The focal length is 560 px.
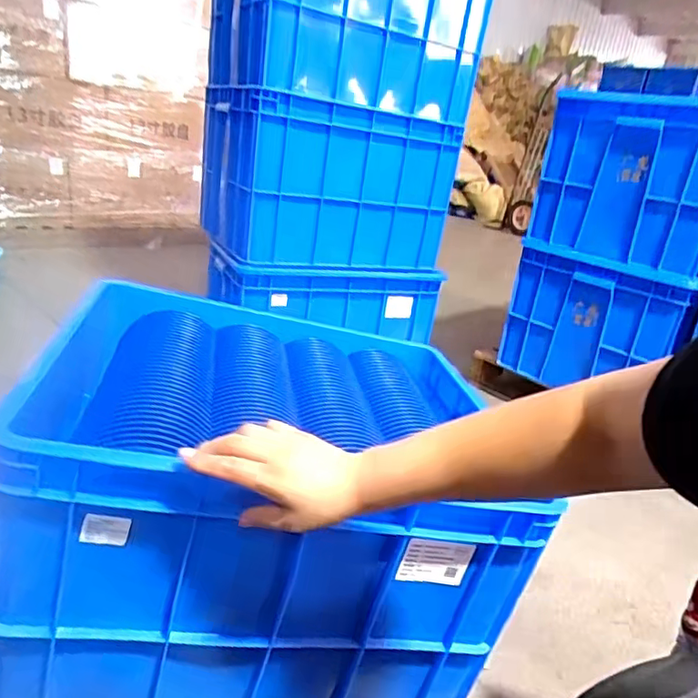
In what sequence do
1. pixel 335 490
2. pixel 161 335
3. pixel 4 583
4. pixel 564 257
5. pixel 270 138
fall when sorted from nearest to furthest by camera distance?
pixel 335 490, pixel 4 583, pixel 161 335, pixel 270 138, pixel 564 257

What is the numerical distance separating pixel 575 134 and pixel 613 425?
132.3 centimetres

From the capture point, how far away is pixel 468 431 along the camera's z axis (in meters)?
0.438

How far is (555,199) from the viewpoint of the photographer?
152.4 cm

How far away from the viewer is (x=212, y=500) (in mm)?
537

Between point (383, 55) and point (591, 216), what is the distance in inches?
26.95

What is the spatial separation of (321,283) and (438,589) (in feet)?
3.020

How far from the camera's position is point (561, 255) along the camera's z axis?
5.182 feet

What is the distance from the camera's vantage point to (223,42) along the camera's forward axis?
143.3cm

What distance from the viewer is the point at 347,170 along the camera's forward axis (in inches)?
56.00

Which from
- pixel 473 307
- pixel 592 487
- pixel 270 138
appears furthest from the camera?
pixel 473 307

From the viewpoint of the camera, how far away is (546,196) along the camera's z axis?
1500mm

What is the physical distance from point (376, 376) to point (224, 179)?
2.462ft

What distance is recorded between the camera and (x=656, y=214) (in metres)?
1.404

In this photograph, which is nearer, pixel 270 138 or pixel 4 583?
pixel 4 583

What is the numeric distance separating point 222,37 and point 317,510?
1393mm

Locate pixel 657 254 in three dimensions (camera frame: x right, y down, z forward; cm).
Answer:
(76.2, -23.4, 139.1)

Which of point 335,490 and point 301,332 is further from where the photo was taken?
point 301,332

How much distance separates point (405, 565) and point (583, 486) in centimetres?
27.5

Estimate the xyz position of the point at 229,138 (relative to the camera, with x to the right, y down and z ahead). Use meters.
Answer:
(-0.291, -0.512, 1.366)

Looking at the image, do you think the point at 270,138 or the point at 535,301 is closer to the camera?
the point at 270,138

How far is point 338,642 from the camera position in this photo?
2.081 ft

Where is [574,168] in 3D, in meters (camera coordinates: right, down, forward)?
(0.602, -0.481, 1.503)
